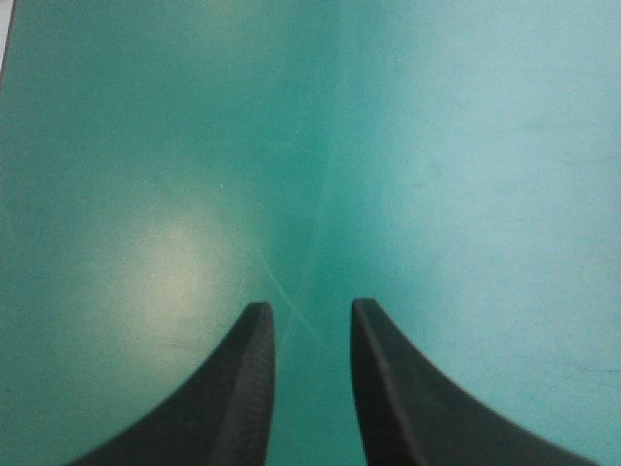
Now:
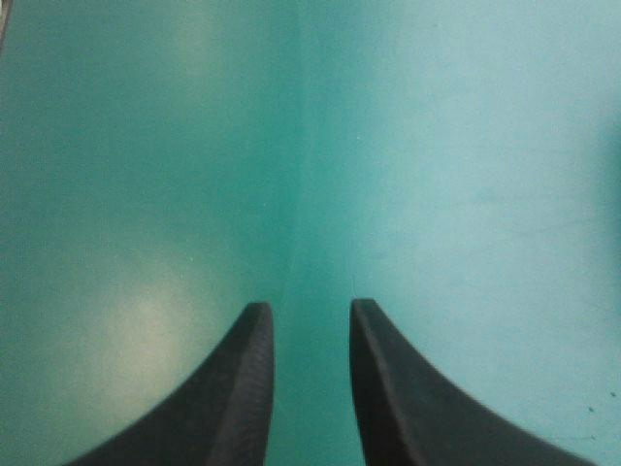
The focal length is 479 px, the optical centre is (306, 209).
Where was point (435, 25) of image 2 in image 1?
out of view
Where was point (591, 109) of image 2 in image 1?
out of view
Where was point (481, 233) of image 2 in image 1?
[535, 167]
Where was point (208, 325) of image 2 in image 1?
[245, 257]
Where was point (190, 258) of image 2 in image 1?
[226, 190]
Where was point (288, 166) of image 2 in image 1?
[328, 94]
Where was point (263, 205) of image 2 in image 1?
[301, 136]
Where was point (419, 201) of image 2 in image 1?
[469, 133]
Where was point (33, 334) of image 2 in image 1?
[73, 261]
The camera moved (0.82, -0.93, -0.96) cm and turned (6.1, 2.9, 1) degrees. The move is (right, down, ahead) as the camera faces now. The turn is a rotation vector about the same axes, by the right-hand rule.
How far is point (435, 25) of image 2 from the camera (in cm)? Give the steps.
In image 1: out of view, so can't triangulate
Depth by eye ≈ 28.0 cm
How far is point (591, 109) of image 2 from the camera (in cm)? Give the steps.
In image 1: out of view, so can't triangulate
Depth by eye ≈ 26.4 cm
